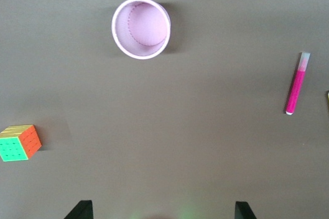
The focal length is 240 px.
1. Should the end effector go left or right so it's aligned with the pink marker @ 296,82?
right
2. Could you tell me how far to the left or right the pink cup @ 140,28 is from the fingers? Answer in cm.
6.2 centimeters left
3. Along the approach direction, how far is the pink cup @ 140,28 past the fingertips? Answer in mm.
307 millimeters
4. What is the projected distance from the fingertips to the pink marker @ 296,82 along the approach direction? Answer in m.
0.340 meters
